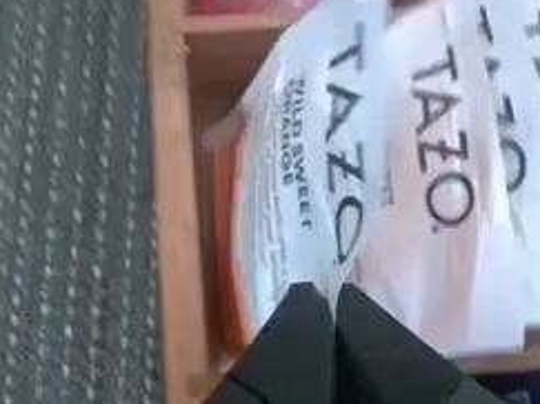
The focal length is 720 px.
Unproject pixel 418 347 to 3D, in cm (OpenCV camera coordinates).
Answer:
(1.7, 1.6, 8.1)

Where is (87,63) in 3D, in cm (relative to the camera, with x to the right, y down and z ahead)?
(-5.3, -4.0, 20.8)

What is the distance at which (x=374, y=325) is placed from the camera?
3.46 inches

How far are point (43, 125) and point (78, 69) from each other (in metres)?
0.019

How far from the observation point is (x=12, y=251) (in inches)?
7.56

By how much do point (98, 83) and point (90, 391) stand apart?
0.282 feet

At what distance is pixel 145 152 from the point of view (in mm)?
201

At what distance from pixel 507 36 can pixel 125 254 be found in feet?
0.365

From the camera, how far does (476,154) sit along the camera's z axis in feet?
0.412

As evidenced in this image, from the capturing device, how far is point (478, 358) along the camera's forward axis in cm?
12.1

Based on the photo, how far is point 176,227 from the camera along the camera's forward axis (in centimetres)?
13.8

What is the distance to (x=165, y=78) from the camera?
0.477 ft

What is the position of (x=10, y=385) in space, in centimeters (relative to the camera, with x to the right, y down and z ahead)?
(-6.6, 4.7, 18.2)

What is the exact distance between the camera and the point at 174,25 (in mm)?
147

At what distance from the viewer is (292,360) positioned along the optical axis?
78mm
